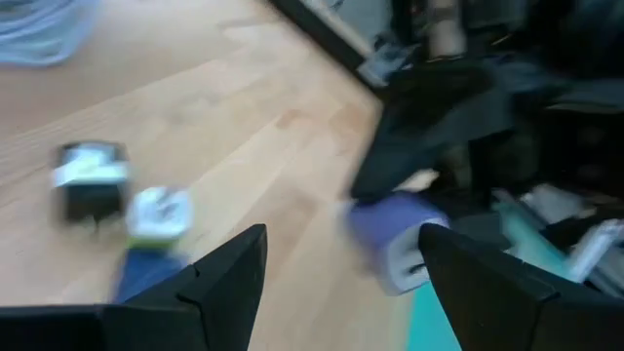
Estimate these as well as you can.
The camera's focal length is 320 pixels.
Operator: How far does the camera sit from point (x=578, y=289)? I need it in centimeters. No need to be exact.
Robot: 6 centimetres or so.
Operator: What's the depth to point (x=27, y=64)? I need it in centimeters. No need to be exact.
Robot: It's roughly 22 centimetres from the lens.
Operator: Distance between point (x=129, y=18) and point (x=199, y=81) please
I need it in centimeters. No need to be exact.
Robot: approx 9 centimetres
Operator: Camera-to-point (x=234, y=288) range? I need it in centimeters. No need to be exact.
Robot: Looks like 7 centimetres.
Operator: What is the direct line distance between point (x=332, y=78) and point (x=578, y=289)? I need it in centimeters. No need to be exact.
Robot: Around 45 centimetres, point to point.
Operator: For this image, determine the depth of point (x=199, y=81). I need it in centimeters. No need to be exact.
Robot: 32 centimetres or so.
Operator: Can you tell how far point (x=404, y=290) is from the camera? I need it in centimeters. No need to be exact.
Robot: About 11 centimetres from the camera.
